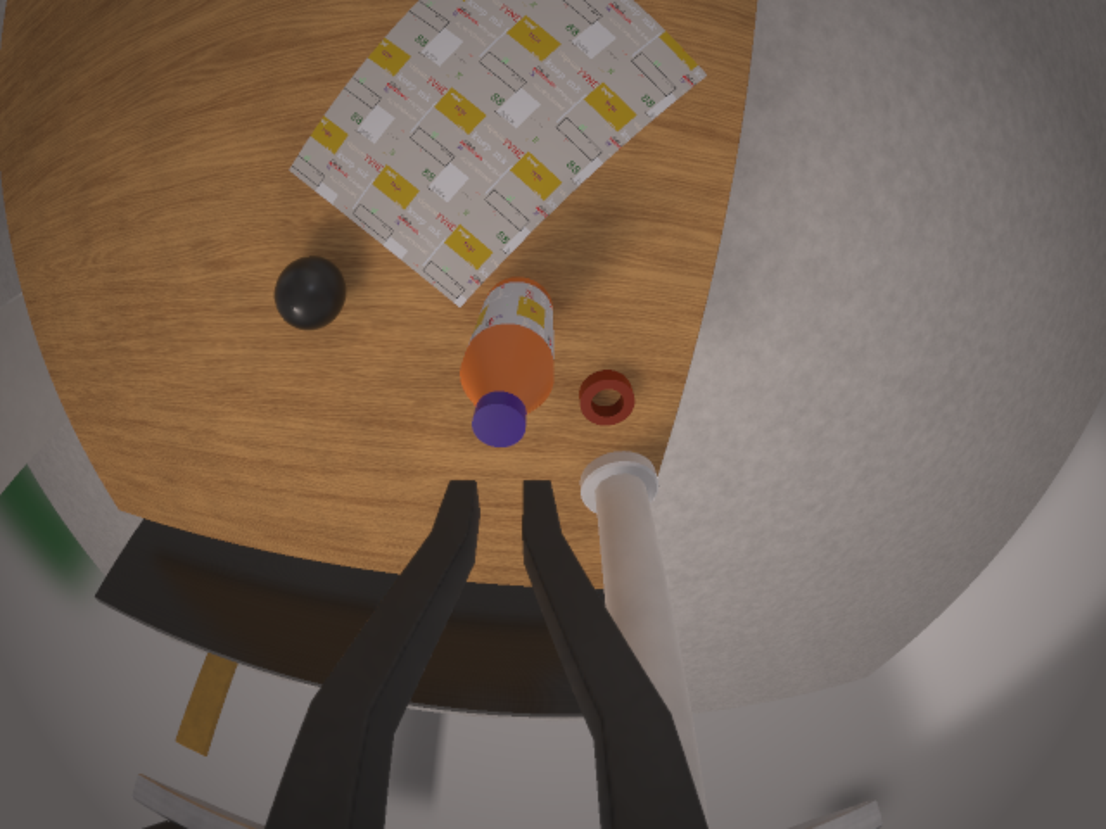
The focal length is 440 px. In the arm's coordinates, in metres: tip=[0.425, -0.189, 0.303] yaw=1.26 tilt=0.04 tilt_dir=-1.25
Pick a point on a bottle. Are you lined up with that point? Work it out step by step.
Bottle: at (508, 360)
Spot straight below the gripper: (534, 246)
Gap right in the picture ≈ -0.011 m
Gap up in the picture ≈ -0.036 m
Picture right, in the arm's axes = (cos(yaw), sin(yaw)) = (cos(1.26), sin(1.26)) = (0.306, 0.952)
Picture up, in the arm's axes = (-sin(yaw), cos(yaw)) = (-0.952, 0.306)
Move = gap right · picture right + gap up · picture up = -0.011 · (0.306, 0.952) + (-0.036) · (-0.952, 0.306) = (0.031, -0.021) m
New position = tip + move = (0.425, -0.189) + (0.031, -0.021) = (0.456, -0.210) m
Distance to move = √(0.031² + (-0.021)²) = 0.037 m
Lined up (within 0.02 m)? 0.037 ≥ 0.02, so no
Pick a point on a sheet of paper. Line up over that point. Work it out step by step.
Sheet of paper: at (488, 125)
Spot straight below the gripper: (534, 246)
Gap right in the picture ≈ -0.037 m
Gap up in the picture ≈ 0.105 m
Picture right, in the arm's axes = (cos(yaw), sin(yaw)) = (cos(1.26), sin(1.26)) = (0.306, 0.952)
Picture up, in the arm's axes = (-sin(yaw), cos(yaw)) = (-0.952, 0.306)
Move = gap right · picture right + gap up · picture up = -0.037 · (0.306, 0.952) + 0.105 · (-0.952, 0.306) = (-0.111, -0.003) m
New position = tip + move = (0.425, -0.189) + (-0.111, -0.003) = (0.314, -0.192) m
Distance to move = √((-0.111)² + (-0.003)²) = 0.111 m
Lined up before the move (within 0.02 m)? 0.111 ≥ 0.02, so no
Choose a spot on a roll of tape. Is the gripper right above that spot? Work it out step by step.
Roll of tape: at (605, 411)
Spot straight below the gripper: (534, 246)
Gap right in the picture ≈ 0.071 m
Gap up in the picture ≈ -0.162 m
Picture right, in the arm's axes = (cos(yaw), sin(yaw)) = (cos(1.26), sin(1.26)) = (0.306, 0.952)
Picture up, in the arm's axes = (-sin(yaw), cos(yaw)) = (-0.952, 0.306)
Move = gap right · picture right + gap up · picture up = 0.071 · (0.306, 0.952) + (-0.162) · (-0.952, 0.306) = (0.176, 0.018) m
New position = tip + move = (0.425, -0.189) + (0.176, 0.018) = (0.601, -0.171) m
Distance to move = √(0.176² + 0.018²) = 0.177 m
Lined up (within 0.02 m)? 0.177 ≥ 0.02, so no
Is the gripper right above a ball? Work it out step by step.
Ball: at (310, 292)
Spot straight below the gripper: (534, 246)
Gap right in the picture ≈ -0.180 m
Gap up in the picture ≈ -0.013 m
Picture right, in the arm's axes = (cos(yaw), sin(yaw)) = (cos(1.26), sin(1.26)) = (0.306, 0.952)
Picture up, in the arm's axes = (-sin(yaw), cos(yaw)) = (-0.952, 0.306)
Move = gap right · picture right + gap up · picture up = -0.180 · (0.306, 0.952) + (-0.013) · (-0.952, 0.306) = (-0.043, -0.175) m
New position = tip + move = (0.425, -0.189) + (-0.043, -0.175) = (0.382, -0.364) m
Distance to move = √((-0.043)² + (-0.175)²) = 0.180 m
Lined up (within 0.02 m)? 0.180 ≥ 0.02, so no
